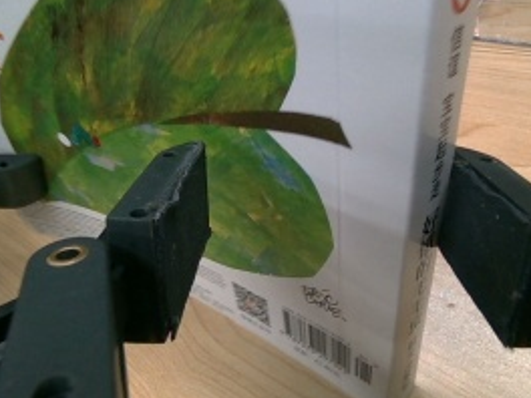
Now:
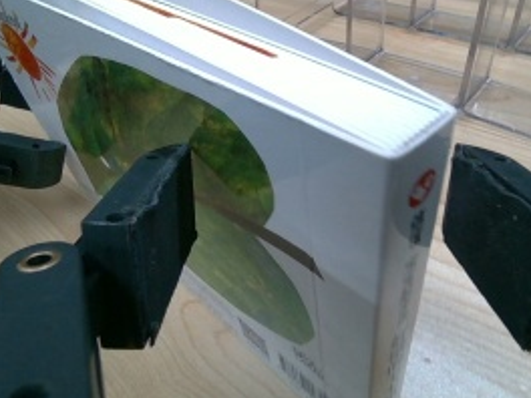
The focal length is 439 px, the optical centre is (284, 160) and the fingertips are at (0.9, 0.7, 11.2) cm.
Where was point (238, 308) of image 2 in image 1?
[234, 267]
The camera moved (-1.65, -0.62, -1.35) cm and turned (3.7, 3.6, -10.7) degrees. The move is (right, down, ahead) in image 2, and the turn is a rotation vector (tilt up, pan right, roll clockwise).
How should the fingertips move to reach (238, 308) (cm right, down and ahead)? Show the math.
In image 1: (234, 267)
Lens distortion: small
Corrected for the turn = (234, 267) rotated by (-3.7, -3.6, 10.7) degrees = (183, 285)
Parallax in x = 183 - 238 = -55 px
Pixels from centre = 183 - 284 = -101 px
Depth = (focal length · move right - pixels from centre · move ahead) / parallax = (439 · (-1.65) - (-101) · (-1.35)) / (-55) = (-724.35 - 136.35) / (-55) = -860.7 / (-55) = 15.6 cm
Right of the camera = (x - centre x) · depth / focal length = (238 - 284) · 15.6 / 439 = -1.6 cm
Down from the camera = (y - centre y) · depth / focal length = (308 - 160) · 15.6 / 439 = 5.3 cm
Offset = (right, down, depth) - fingertips = (-1.6, 5.3, 15.6) - (0.9, 0.7, 11.2) = (-2.5, 4.6, 4.4) cm
Between the fingers? no
